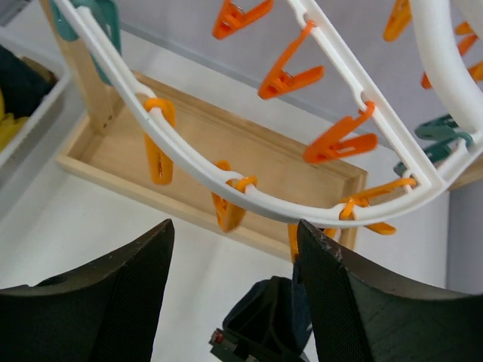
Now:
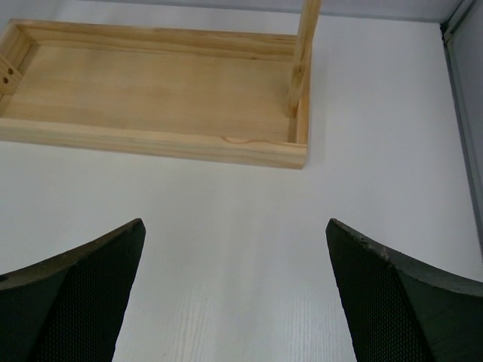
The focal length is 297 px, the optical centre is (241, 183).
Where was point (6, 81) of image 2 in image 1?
[104, 126]
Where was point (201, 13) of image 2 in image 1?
[279, 105]
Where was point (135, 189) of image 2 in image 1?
[205, 264]
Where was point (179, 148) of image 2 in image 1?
[252, 242]
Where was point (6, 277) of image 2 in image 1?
on the gripper
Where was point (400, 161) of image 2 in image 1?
hidden
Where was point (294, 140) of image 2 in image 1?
hidden
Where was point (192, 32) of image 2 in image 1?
[277, 135]
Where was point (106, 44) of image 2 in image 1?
[198, 113]
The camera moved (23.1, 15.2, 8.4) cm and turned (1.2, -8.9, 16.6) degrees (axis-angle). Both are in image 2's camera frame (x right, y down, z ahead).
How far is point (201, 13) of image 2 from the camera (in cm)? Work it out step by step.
Same point in image 1: (279, 105)
Lens distortion: small
With the camera's turn undone = (279, 105) rotated by (-1.2, 8.9, -16.6) degrees = (302, 95)
Parallax in x = 302 − 201 = 101 px
Pixels from centre = 302 − 241 = 61 px
Depth = (focal length × move right − pixels from centre × move ahead) / parallax = (297 × 23.1 − 61 × 8.4) / 101 = (6860.7 − 512.4) / 101 = 6348.3 / 101 = 62.9 cm
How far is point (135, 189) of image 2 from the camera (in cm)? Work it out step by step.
Same point in image 1: (205, 264)
Lens distortion: small
With the camera's turn undone = (205, 264) rotated by (-1.2, 8.9, -16.6) degrees = (276, 271)
Parallax in x = 276 − 135 = 141 px
Pixels from centre = 276 − 241 = 35 px
Depth = (focal length × move right − pixels from centre × move ahead) / parallax = (297 × 23.1 − 35 × 8.4) / 141 = (6860.7 − 294) / 141 = 6566.7 / 141 = 46.6 cm
